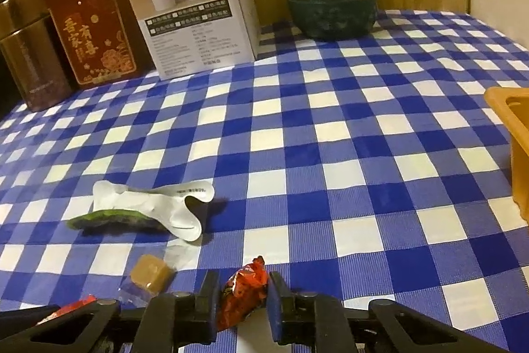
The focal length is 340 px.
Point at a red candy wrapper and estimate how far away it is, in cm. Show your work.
Pixel: (244, 292)
Opposite edges: (228, 280), (253, 309)
Span in the image = √((253 - 228)² + (309 - 280)²) = 38 px
True span ≈ 1.6 cm
Distance from the camera = focal length · true span / span in the image = 340 · 1.6 / 38 = 14.3 cm
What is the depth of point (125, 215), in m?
0.224
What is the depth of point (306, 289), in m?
0.175
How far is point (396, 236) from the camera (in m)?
0.185
